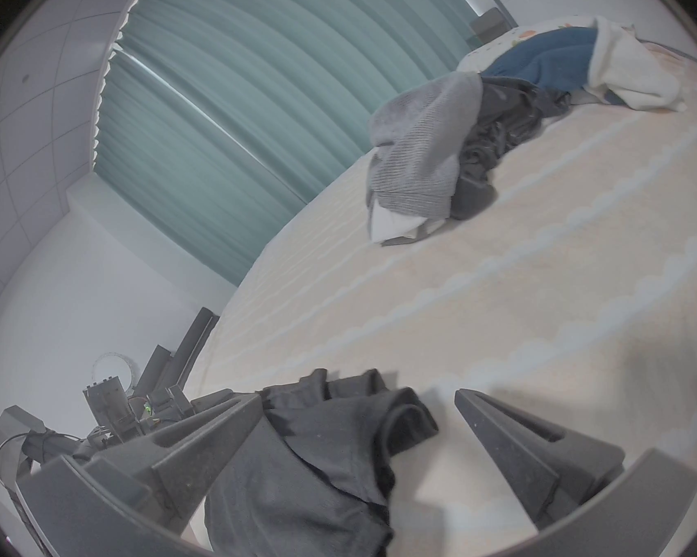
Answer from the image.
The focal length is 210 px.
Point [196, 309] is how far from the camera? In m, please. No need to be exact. Close to 2.2 metres.
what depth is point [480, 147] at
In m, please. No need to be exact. The camera is 0.2 metres from point [480, 147].
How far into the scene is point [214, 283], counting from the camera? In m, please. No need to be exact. Approximately 2.4 metres.
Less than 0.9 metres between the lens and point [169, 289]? no
